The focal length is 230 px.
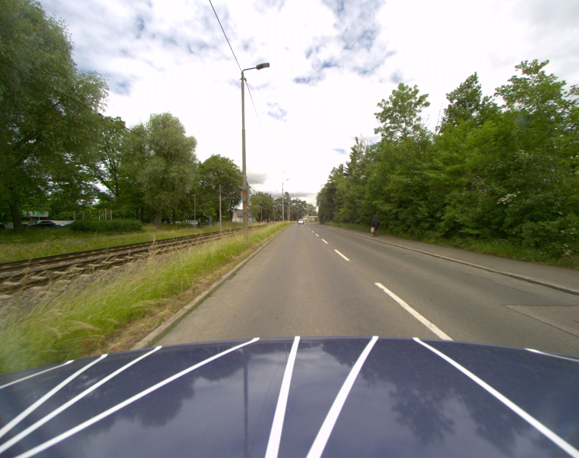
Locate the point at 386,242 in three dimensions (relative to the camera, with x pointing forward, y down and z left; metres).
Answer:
(15.21, 0.86, -6.45)

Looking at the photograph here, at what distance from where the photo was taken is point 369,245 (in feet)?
46.3

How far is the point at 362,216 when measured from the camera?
80.7 ft

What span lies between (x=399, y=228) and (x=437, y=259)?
7.66 metres

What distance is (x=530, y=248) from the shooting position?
7139mm

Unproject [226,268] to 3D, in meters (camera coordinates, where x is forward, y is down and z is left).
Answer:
(7.85, 1.32, 2.09)

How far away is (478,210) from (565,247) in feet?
12.6

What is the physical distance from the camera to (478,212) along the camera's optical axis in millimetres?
9298

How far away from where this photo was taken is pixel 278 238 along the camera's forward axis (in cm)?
1922

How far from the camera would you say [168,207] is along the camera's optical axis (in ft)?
123

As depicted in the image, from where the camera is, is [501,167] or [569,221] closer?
[569,221]

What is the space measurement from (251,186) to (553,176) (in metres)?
61.2

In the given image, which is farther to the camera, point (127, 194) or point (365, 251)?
point (127, 194)

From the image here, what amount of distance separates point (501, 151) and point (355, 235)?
1341 cm

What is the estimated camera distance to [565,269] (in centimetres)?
611

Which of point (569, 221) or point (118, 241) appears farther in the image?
point (118, 241)

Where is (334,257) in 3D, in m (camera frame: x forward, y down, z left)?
(9.84, 1.21, -1.94)

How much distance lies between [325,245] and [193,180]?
111ft

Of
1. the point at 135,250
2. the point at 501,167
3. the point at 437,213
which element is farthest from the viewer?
the point at 135,250

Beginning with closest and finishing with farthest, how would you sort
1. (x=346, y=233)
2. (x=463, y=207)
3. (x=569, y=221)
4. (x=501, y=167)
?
(x=569, y=221)
(x=501, y=167)
(x=463, y=207)
(x=346, y=233)

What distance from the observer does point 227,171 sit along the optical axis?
50.1 meters

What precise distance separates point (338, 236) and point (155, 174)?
89.5ft

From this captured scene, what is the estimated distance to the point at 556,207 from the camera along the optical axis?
7.11 m
